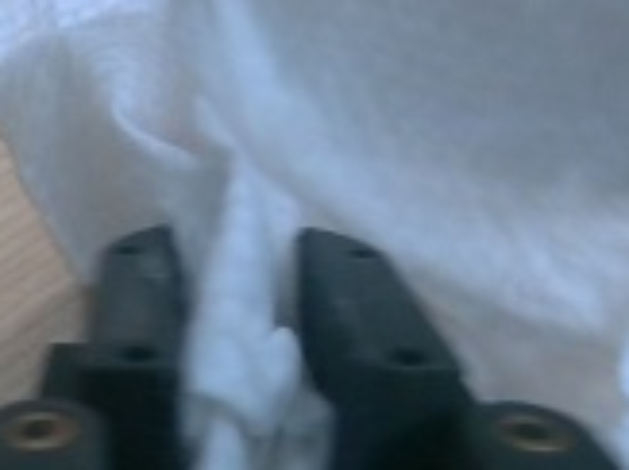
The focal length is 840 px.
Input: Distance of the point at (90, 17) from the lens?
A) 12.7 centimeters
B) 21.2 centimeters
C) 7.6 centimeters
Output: A
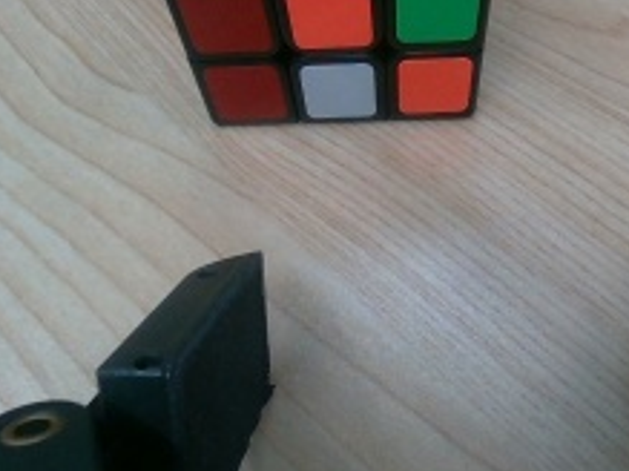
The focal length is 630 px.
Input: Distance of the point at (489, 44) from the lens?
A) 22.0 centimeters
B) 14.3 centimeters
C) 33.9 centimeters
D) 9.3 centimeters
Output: B
